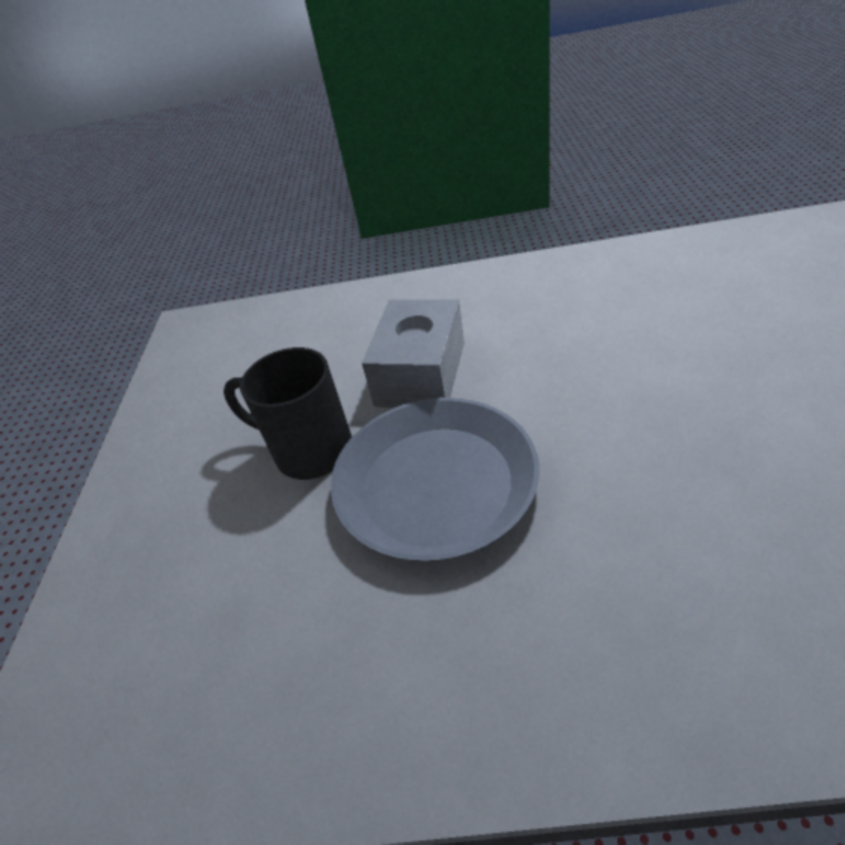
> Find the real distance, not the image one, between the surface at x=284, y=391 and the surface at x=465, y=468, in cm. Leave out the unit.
17.7
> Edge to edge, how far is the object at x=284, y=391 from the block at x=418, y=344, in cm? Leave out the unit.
3.4
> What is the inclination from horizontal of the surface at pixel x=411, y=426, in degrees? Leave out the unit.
42
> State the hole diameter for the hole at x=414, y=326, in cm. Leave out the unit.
3.6
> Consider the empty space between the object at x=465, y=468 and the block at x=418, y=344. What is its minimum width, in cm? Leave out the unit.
0.6
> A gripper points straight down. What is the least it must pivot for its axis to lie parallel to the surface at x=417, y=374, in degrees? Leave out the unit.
0
